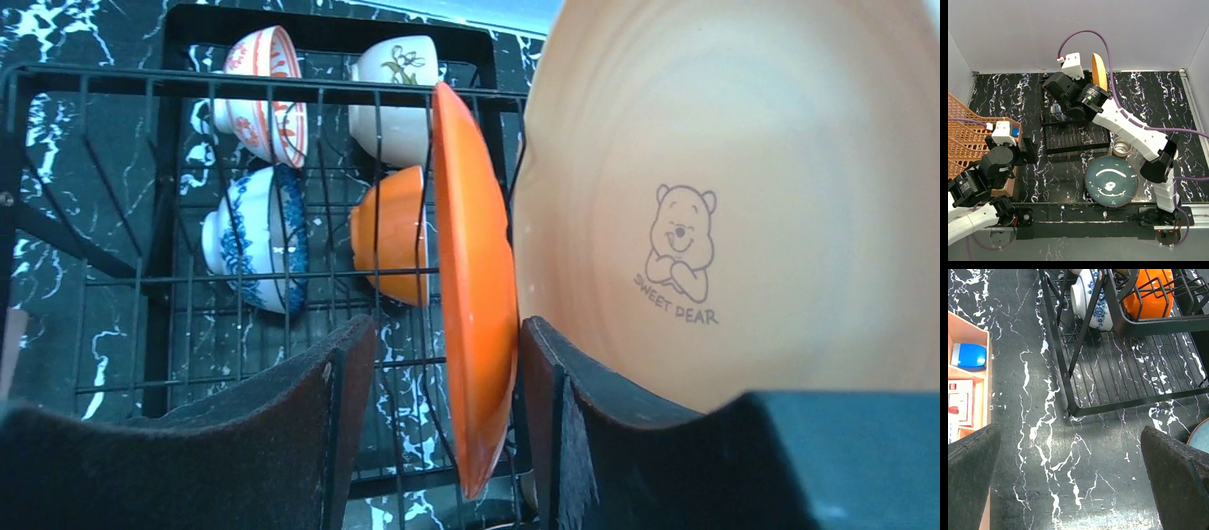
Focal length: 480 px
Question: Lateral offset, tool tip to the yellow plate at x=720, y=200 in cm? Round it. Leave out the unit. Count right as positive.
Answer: 8

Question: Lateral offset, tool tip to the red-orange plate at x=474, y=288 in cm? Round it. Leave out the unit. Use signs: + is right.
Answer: 1

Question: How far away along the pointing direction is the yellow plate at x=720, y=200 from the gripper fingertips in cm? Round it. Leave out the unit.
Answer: 2

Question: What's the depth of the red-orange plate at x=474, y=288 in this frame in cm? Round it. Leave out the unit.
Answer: 13

